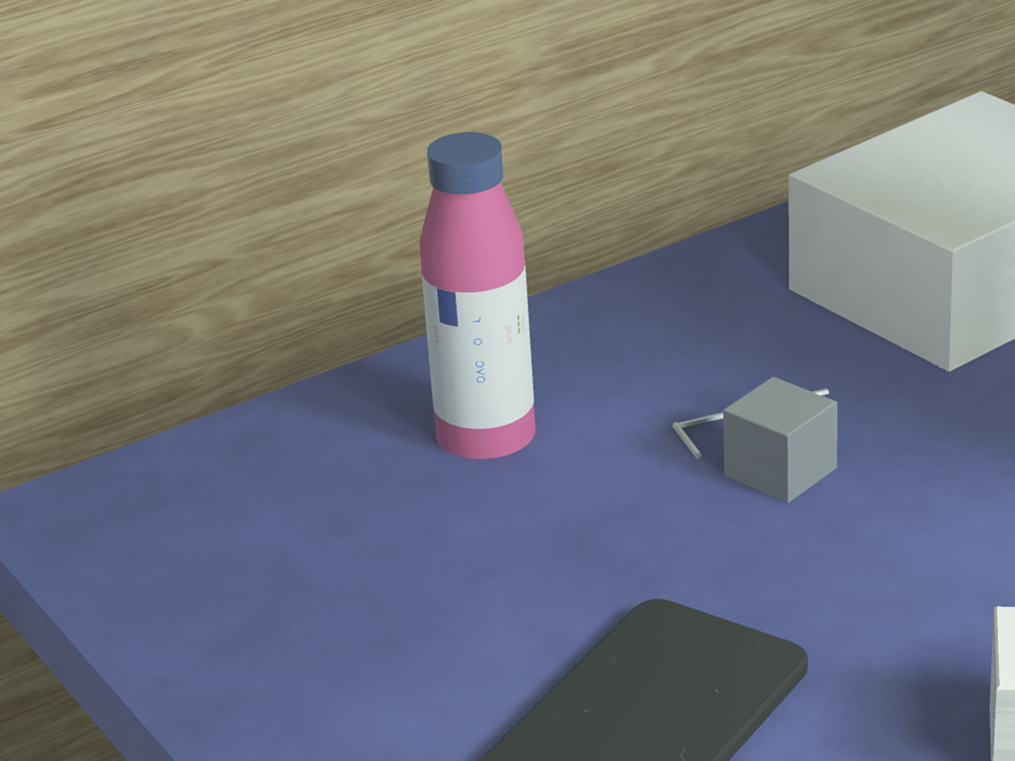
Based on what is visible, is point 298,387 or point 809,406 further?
point 298,387

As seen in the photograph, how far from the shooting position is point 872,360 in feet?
3.787

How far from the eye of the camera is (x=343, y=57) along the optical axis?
1.504 metres

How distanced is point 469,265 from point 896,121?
2.539 feet

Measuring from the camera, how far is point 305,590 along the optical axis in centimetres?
103.2

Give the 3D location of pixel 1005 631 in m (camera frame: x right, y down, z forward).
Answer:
(0.171, 0.086, 0.906)

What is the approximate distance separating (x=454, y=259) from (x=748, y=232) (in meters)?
0.248

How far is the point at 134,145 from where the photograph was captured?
1452mm

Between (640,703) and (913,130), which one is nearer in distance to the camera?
(640,703)

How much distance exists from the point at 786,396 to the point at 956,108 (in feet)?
0.741

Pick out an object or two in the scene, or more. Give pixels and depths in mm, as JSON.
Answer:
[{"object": "cube", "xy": [780, 439], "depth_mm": 1050}]

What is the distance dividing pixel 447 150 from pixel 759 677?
252 mm

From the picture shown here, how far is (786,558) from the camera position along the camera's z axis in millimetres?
1031

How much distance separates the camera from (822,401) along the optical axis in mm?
1066

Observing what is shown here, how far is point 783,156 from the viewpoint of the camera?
172.5 centimetres

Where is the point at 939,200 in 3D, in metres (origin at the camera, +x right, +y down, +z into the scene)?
(0.188, -0.078, 1.149)

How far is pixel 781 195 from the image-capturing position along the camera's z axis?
1.739 metres
